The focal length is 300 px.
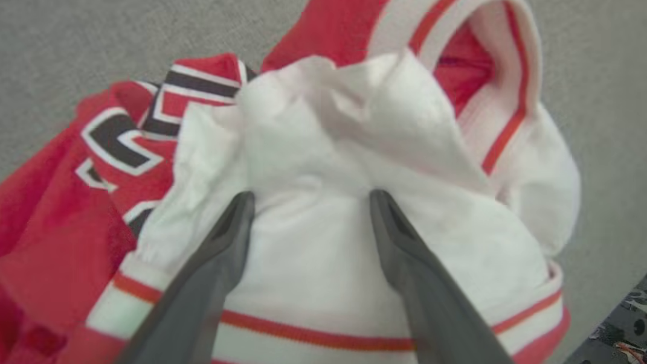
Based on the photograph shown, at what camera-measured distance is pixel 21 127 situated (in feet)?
0.316

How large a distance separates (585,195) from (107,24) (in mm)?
259

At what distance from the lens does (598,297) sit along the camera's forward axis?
0.187 meters

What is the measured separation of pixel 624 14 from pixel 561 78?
82 mm

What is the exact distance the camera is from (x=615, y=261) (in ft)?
0.631

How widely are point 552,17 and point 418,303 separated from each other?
0.627 ft

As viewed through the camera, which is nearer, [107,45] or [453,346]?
[453,346]

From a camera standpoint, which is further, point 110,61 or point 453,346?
point 110,61

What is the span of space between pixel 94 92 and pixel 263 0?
0.078 m

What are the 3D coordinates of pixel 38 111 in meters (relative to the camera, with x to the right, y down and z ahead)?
(-0.105, -0.026, 0.098)

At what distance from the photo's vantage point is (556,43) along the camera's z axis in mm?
171

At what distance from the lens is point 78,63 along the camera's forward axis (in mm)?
103

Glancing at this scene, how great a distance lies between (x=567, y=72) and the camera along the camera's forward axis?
0.173 metres

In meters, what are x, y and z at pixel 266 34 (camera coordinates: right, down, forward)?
(-0.024, -0.063, 0.123)

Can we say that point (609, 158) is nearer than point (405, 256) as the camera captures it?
No

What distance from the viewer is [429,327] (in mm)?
65

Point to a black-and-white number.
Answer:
(121, 139)

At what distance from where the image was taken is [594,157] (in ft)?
0.597
